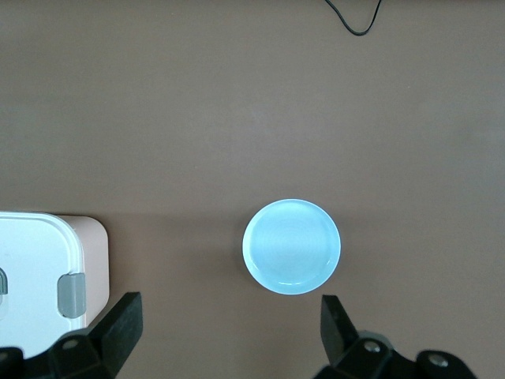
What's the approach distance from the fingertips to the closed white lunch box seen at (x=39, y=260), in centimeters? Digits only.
27.9
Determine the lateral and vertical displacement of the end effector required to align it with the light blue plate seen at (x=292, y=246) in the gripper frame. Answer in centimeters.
right 8.8; down 9.7
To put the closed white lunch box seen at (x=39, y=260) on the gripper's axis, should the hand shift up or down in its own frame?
down
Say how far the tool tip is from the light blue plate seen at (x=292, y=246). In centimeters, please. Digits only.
43.7
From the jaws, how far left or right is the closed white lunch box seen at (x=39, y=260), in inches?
left 11.9
